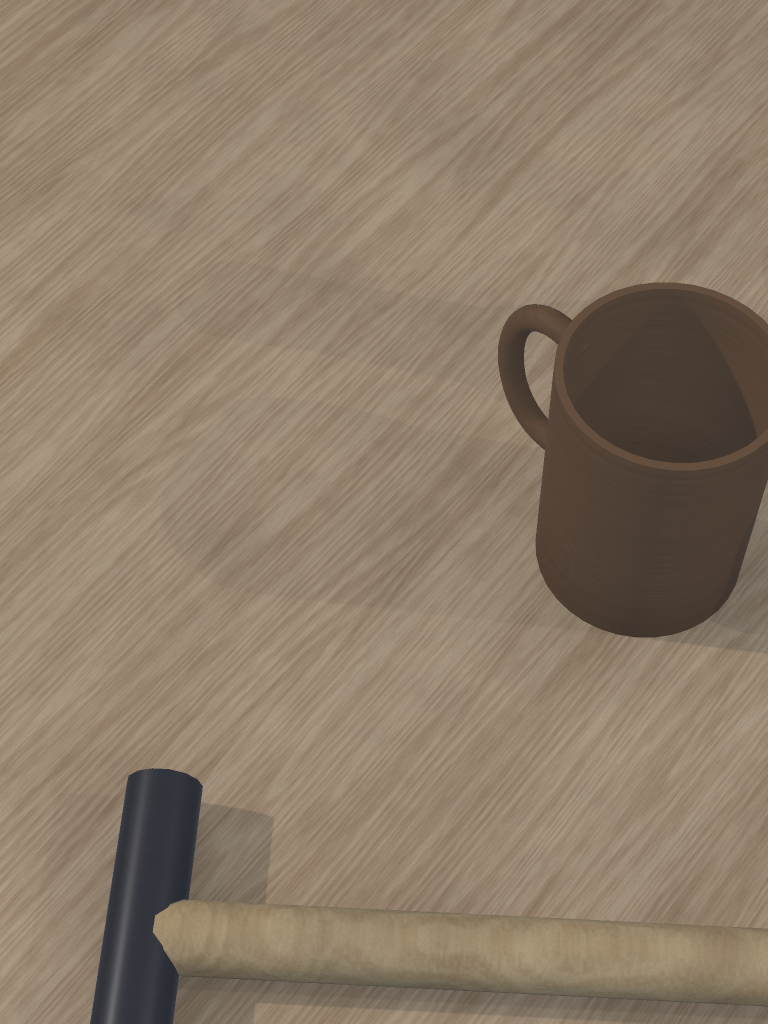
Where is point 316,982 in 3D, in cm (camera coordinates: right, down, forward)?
(-2.2, 15.6, 55.9)

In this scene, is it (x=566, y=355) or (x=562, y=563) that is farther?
(x=562, y=563)

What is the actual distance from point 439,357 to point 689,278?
0.118 m

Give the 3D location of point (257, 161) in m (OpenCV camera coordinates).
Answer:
(-0.059, -0.162, 0.781)

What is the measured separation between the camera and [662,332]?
609mm

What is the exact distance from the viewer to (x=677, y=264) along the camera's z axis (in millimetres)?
742

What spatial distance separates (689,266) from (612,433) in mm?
122

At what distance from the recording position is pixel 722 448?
0.643 meters

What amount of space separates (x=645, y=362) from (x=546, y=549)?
0.079 m

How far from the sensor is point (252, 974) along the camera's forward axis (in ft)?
1.823

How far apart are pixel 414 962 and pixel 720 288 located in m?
0.335

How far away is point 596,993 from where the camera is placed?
1.807 ft

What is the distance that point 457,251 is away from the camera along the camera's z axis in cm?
74.8

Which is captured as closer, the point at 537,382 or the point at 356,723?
the point at 356,723

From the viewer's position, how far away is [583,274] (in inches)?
29.12

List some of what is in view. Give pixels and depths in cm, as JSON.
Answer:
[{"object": "mug", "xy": [653, 404], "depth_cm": 64.5}]

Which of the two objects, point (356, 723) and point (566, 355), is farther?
point (356, 723)

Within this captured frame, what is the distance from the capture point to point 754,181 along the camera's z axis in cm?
76.8
